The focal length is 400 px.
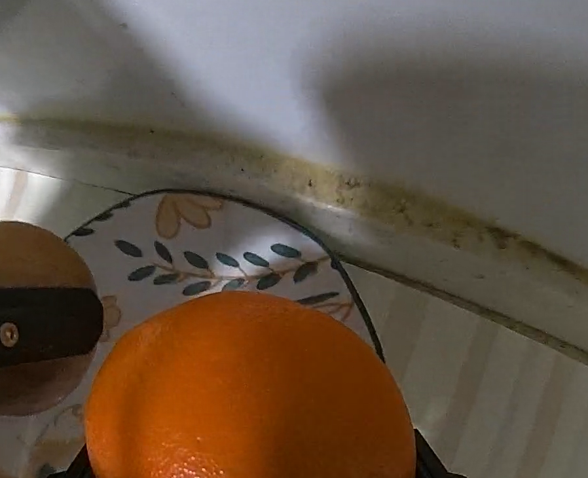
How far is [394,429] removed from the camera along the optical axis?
0.076m

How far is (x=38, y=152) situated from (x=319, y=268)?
14.6 centimetres

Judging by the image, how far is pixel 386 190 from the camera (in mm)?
135

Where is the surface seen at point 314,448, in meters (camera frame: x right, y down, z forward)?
(0.004, 0.037, 0.065)

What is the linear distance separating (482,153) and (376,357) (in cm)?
6.0

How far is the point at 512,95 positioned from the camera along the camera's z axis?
0.075m

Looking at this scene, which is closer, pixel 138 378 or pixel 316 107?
pixel 138 378

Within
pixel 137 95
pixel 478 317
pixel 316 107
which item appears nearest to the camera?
pixel 316 107

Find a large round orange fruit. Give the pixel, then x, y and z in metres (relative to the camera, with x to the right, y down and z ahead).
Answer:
(249, 444), at (-0.007, 0.036, 0.064)

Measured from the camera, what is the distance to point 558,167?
8.6 cm

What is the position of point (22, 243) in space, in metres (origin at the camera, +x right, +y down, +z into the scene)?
(-0.077, -0.002, 0.098)

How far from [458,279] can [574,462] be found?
0.352 feet

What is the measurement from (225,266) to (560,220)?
4.89 inches

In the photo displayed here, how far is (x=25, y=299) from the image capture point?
0.253 ft

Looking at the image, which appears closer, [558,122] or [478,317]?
[558,122]

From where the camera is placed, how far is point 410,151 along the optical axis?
0.111 metres

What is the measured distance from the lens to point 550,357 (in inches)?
5.91

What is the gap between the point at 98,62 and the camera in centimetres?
11.2
